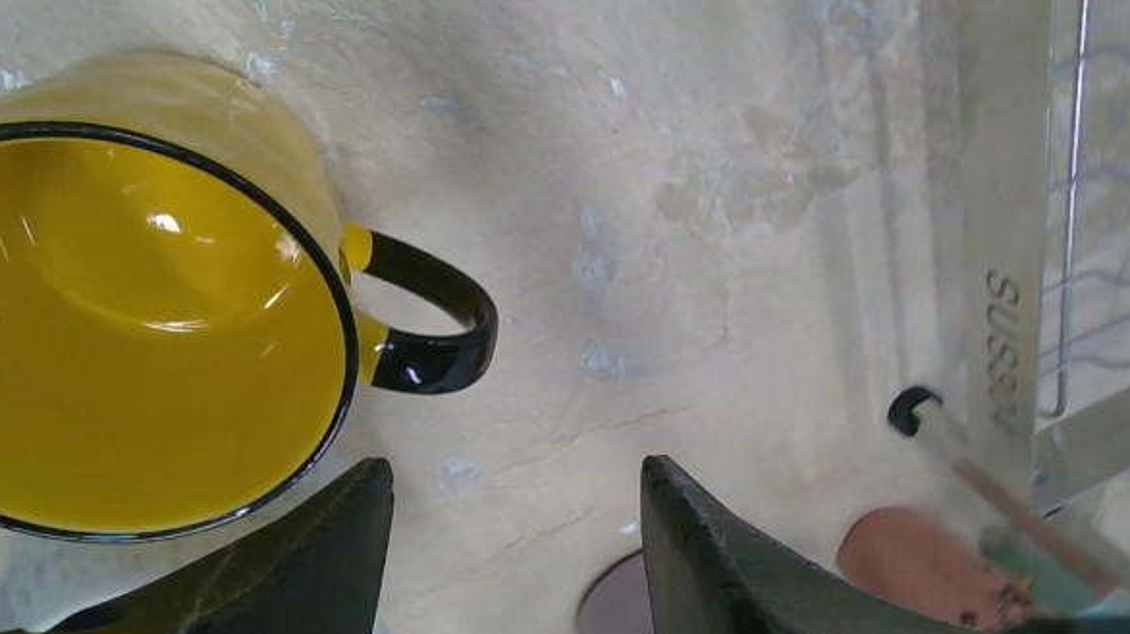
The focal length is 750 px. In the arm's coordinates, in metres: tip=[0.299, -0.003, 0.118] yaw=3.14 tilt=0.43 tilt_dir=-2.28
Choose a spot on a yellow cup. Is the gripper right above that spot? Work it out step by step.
Yellow cup: at (124, 301)
Where the gripper would land: (482, 389)
Gap right in the image ≈ -0.087 m
Gap up in the image ≈ 0.003 m
Image right, in the arm's axes = (cos(yaw), sin(yaw)) = (cos(3.14), sin(3.14)) = (-1.000, 0.002)
Image up, in the arm's axes = (-sin(yaw), cos(yaw)) = (-0.002, -1.000)
Move = gap right × image right + gap up × image up = -0.087 × (-1.000, 0.002) + 0.003 × (-0.002, -1.000) = (0.087, -0.003) m
New position = tip + move = (0.299, -0.003) + (0.087, -0.003) = (0.386, -0.006) m
Distance to move = √(0.087² + (-0.003)²) = 0.087 m
Lined up (within 0.02 m)? 0.087 ≥ 0.02, so no
